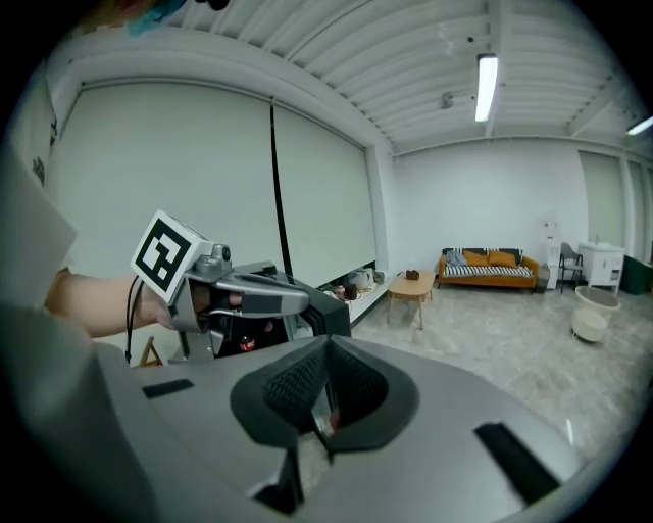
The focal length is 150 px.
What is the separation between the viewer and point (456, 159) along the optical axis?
2.195 m

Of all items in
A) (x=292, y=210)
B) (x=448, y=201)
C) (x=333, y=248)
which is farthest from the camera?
(x=448, y=201)

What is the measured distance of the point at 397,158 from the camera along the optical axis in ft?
9.689

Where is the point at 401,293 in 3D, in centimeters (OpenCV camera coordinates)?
(80.3, 35.2, 160.4)

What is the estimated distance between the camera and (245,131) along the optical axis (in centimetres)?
97.8

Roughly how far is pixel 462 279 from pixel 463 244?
2.783 ft

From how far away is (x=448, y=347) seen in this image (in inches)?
47.10

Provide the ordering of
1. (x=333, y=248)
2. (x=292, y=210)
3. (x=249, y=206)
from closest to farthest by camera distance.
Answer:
(x=249, y=206) → (x=292, y=210) → (x=333, y=248)

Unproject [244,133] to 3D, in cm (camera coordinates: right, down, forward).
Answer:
(-71.4, -108.4, 97.6)

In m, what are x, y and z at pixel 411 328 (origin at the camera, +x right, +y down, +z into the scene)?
(0.998, 0.803, 1.652)

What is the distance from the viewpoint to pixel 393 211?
2.780 metres

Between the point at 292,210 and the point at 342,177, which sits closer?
the point at 292,210

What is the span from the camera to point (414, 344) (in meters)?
1.382

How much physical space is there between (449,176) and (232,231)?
372.2cm

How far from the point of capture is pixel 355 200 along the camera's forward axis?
2193 millimetres

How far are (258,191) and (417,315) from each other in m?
2.353

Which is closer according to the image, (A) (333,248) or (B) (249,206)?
(B) (249,206)

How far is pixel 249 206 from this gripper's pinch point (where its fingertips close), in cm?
127.0

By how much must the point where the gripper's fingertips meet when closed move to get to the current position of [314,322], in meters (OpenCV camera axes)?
(-0.009, 0.014, 0.057)

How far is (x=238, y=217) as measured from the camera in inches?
41.03

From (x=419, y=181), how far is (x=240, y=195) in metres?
3.385

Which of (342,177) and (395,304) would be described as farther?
(395,304)

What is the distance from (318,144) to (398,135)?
77.77 inches

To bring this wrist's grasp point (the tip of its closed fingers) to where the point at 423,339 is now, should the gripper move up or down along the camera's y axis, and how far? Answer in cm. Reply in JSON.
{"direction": "down", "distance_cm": 79.0}

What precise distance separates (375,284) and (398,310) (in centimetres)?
51.6

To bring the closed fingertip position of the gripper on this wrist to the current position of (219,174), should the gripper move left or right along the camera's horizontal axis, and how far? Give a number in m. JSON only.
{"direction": "left", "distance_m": 0.793}

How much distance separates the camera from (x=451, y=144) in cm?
215.6
